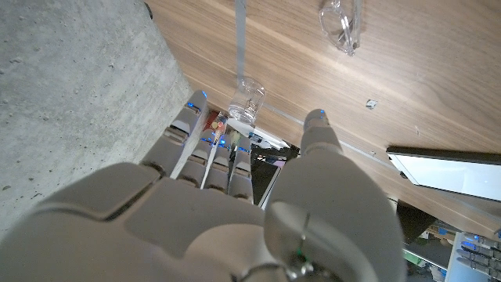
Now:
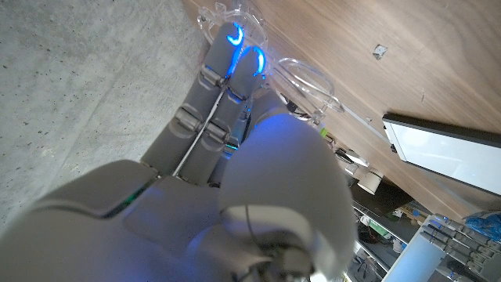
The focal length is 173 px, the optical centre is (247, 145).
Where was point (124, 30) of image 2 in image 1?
[144, 115]
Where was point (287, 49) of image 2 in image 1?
[287, 107]
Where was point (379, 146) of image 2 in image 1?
[387, 173]
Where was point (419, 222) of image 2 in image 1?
[450, 241]
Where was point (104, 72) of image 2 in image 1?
[125, 153]
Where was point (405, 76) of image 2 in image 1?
[397, 119]
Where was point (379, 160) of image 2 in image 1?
[390, 185]
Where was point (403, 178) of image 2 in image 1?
[420, 199]
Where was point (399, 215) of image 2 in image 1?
[426, 236]
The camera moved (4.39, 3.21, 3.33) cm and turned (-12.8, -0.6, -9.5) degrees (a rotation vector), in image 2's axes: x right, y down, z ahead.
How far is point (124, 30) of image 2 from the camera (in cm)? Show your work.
In image 1: (144, 115)
Lens distortion: small, but non-square pixels can throw off triangulation
Estimated depth ≈ 46.0 cm
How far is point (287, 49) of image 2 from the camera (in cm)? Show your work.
In image 1: (287, 107)
Lens distortion: small, but non-square pixels can throw off triangulation
Estimated depth ≈ 41.5 cm
